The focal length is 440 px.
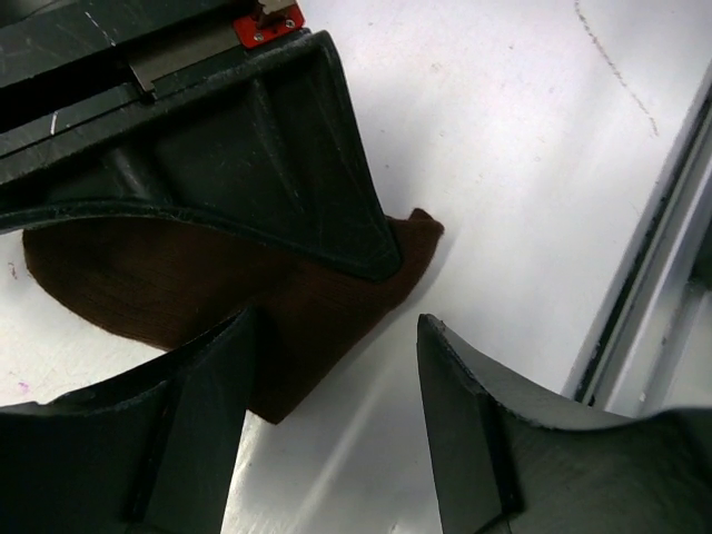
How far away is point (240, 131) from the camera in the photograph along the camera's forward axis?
119mm

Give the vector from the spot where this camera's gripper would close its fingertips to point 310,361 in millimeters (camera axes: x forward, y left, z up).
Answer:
(19, 11, -18)

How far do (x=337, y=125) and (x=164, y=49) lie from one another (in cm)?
4.9

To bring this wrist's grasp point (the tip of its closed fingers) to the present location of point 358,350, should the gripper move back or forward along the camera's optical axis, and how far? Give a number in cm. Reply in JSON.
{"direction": "forward", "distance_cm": 2.7}

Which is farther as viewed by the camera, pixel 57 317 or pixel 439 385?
pixel 57 317

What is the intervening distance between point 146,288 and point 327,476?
10.4 centimetres

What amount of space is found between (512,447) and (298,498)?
0.124m

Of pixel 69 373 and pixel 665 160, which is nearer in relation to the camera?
pixel 69 373

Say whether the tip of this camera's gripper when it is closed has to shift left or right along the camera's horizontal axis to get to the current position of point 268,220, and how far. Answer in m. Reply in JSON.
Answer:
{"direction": "left", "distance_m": 0.020}

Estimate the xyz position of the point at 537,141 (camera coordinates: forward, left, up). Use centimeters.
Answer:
(20.6, -8.7, 6.1)

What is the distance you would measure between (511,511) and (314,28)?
0.763ft

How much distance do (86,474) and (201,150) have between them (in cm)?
8.4

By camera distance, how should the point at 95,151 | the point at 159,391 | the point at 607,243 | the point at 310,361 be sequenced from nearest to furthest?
the point at 159,391 < the point at 95,151 < the point at 310,361 < the point at 607,243

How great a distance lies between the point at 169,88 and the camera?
10.5 centimetres

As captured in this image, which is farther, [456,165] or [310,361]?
[456,165]

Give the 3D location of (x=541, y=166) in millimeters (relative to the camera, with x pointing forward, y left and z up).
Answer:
(202, -87, 48)

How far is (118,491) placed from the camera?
2.58 inches

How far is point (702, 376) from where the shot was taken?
0.172 meters

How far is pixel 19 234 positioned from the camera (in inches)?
7.54

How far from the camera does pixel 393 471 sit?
16.3 centimetres

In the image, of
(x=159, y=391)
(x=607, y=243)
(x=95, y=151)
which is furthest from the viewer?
(x=607, y=243)

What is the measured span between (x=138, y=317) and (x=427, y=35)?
196 millimetres

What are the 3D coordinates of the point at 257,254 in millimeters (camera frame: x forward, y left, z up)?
(182, 40, 7)

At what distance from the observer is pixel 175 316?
176mm

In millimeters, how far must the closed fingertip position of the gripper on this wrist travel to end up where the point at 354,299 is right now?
25

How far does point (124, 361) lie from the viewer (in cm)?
17.5

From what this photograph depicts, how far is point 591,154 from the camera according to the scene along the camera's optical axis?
0.204m
